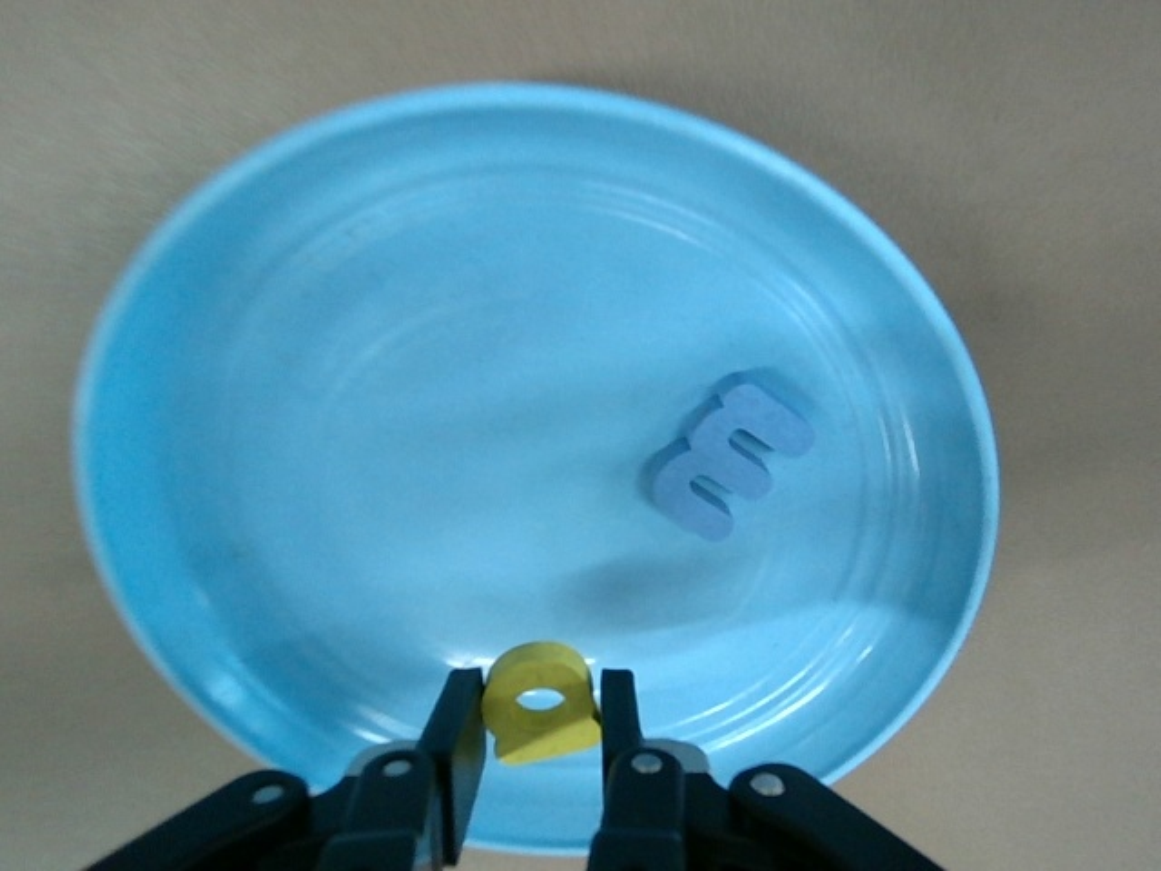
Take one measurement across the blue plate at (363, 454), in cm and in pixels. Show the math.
Actual size ~ 18.2 cm
Opposite edges: (73, 440), (991, 430)
Size in pixels = sqrt((991 - 73)**2 + (440 - 430)**2) = 918 px
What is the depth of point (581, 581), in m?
0.182
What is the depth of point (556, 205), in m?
0.137
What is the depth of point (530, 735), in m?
0.144
